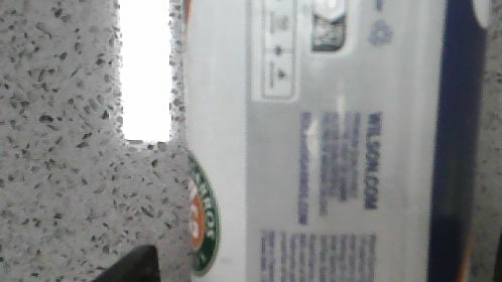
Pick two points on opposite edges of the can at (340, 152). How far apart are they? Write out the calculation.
Actual size ≈ 5.3 cm
Edge pixels: (190, 152), (474, 152)
Size in the image = 474 - 190 = 284 px
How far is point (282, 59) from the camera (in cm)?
8.2
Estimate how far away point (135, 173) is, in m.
0.160
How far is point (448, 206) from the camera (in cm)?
9.1
